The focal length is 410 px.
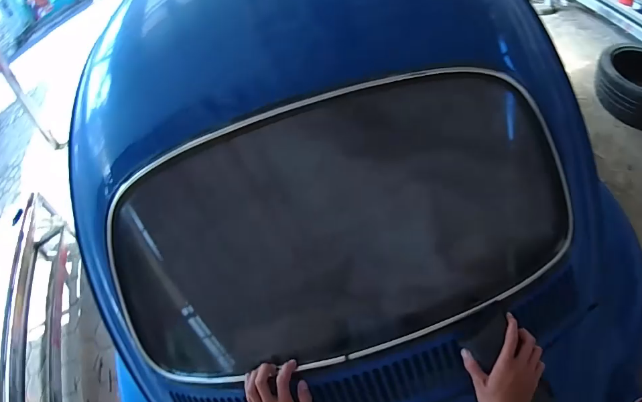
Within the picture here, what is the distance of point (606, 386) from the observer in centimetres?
71.3

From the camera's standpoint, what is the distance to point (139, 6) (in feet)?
3.811

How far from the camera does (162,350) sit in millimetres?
880

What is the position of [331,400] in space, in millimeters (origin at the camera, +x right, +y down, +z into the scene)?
(6, 300, 572)

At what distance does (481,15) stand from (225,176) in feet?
2.304

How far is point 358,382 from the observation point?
56.3 cm

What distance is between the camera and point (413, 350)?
22.10 inches

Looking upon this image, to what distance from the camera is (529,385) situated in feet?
1.614

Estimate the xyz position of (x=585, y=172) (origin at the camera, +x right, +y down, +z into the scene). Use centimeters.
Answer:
(51.5, -5.9, 69.0)

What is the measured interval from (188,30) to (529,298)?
45.44 inches

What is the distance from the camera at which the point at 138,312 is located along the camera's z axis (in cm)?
86.0

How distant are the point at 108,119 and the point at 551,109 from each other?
3.098ft

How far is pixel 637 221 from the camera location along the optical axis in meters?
1.472

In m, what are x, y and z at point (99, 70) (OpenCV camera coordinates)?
(-0.578, -0.324, 0.906)

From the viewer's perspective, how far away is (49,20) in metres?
6.317
